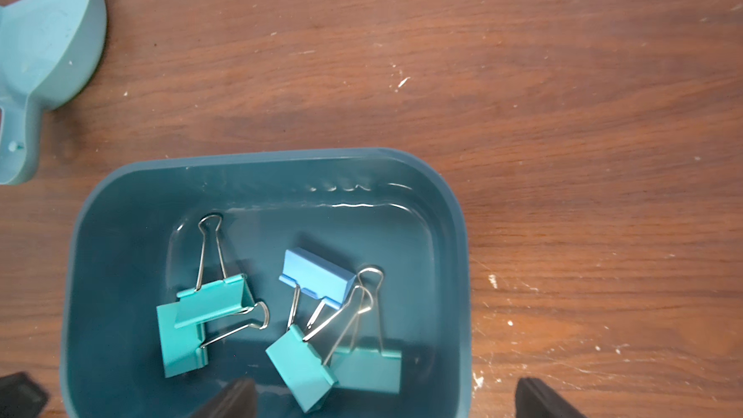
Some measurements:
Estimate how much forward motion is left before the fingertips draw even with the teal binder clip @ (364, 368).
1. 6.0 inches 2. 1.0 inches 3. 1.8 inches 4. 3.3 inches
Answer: 4
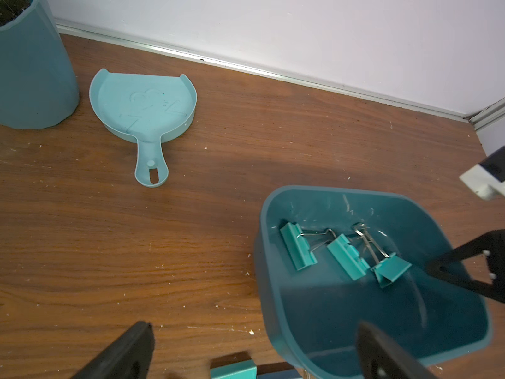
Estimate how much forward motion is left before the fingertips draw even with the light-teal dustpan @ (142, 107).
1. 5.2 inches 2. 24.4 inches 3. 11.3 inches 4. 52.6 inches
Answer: 3
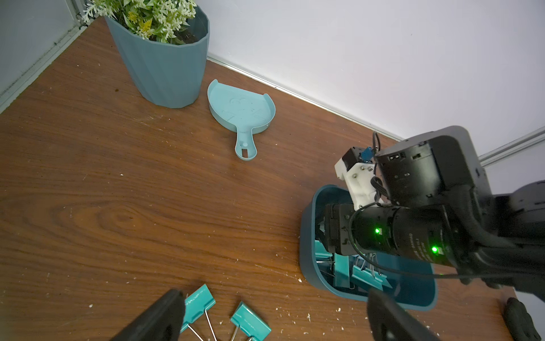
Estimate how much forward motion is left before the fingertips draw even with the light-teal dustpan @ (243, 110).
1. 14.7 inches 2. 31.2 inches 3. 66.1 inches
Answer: 1
